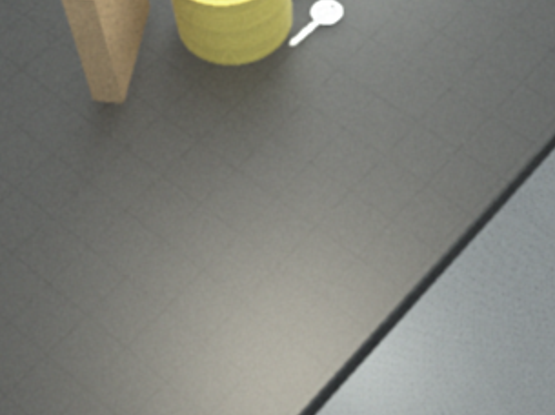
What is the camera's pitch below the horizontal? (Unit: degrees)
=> ~59°.
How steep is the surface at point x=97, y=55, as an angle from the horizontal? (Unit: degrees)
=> ~90°.
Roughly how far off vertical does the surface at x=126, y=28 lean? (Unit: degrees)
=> ~0°.
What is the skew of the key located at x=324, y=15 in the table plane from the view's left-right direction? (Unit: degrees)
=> ~38°.
